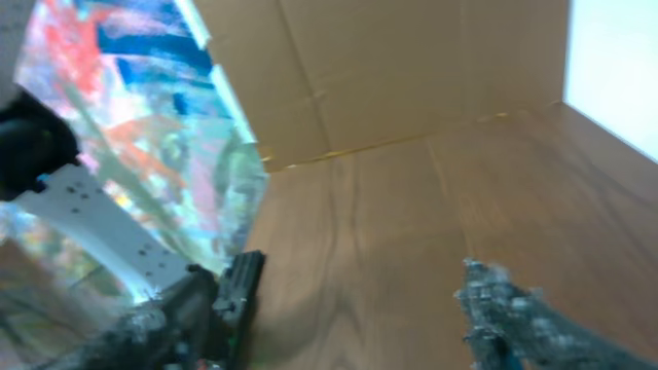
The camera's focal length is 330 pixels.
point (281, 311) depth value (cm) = 56.8
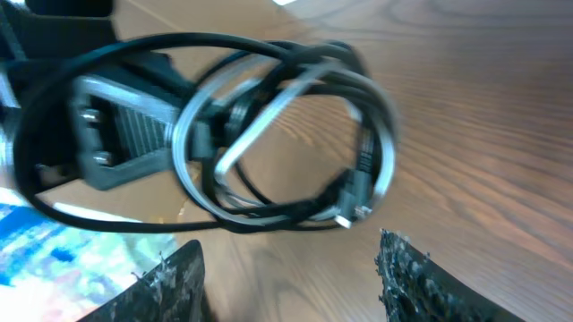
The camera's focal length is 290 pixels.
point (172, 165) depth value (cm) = 12.7
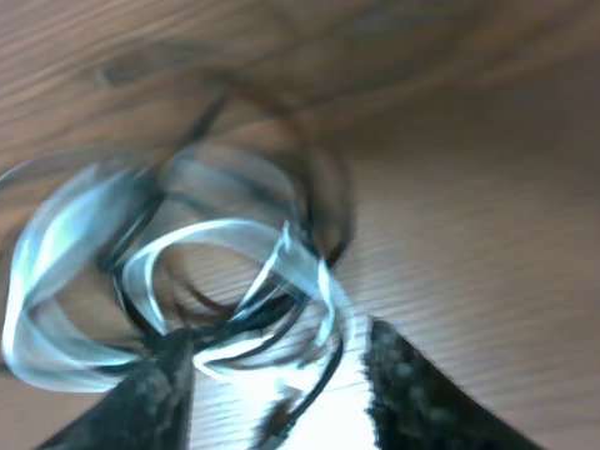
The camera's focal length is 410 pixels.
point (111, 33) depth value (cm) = 21.1
